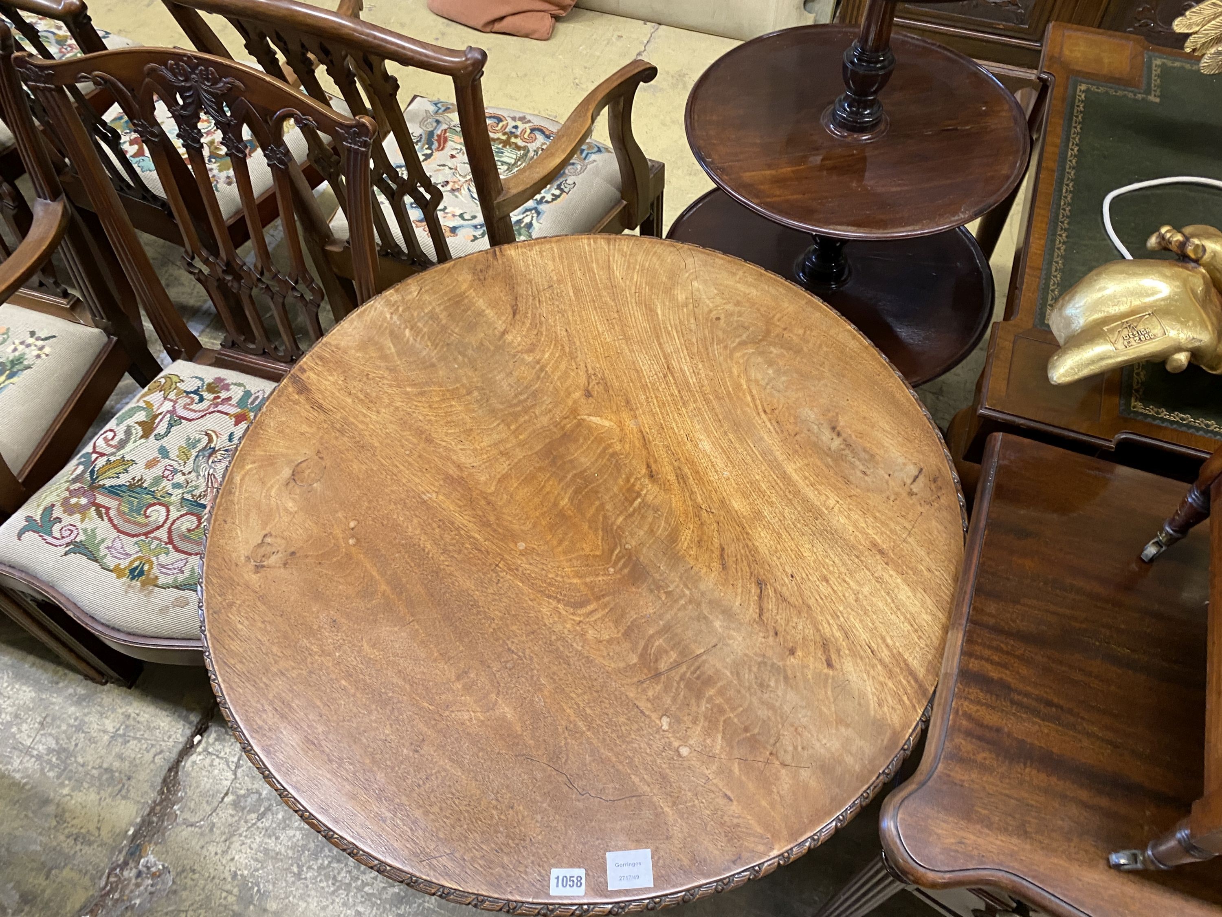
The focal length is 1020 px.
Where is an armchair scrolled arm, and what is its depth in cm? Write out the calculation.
Position in the image: (581, 133)
Edge pixels: (499, 217), (656, 75)
Size in the image = √((656 - 499)² + (217 - 75)²) = 212 px
True size ≈ 34.2 cm
Distance from the camera = focal length · true size / size in the image = 1020 · 34.2 / 212 = 164.5 cm
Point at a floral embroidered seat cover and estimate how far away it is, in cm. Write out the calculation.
Position in the image: (510, 153)
Edge pixels: (339, 212), (620, 187)
Size in the image = √((620 - 339)² + (212 - 187)²) = 282 px
True size ≈ 51.1 cm
Distance from the camera = focal length · true size / size in the image = 1020 · 51.1 / 282 = 184.8 cm
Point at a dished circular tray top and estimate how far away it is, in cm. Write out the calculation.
Position in the image: (843, 175)
Edge pixels: (687, 116), (1027, 155)
Size in the image = √((1027 - 687)² + (155 - 116)²) = 342 px
True size ≈ 53.5 cm
Distance from the camera = focal length · true size / size in the image = 1020 · 53.5 / 342 = 159.6 cm
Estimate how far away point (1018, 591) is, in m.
1.227
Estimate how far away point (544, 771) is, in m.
1.080
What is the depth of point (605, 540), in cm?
121.5
